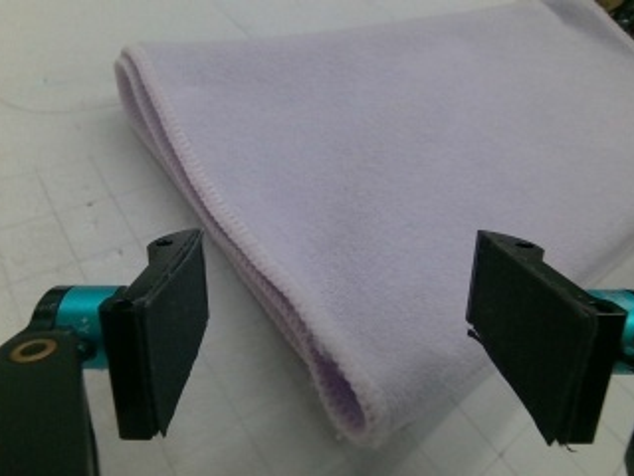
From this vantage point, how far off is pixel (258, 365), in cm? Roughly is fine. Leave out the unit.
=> 13
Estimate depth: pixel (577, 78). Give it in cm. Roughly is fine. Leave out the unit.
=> 29
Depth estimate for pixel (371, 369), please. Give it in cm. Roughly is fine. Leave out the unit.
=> 11
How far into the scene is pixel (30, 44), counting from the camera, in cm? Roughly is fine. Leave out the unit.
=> 21
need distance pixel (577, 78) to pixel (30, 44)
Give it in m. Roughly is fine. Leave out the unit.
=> 0.33
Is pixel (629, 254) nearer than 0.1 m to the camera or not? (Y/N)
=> N
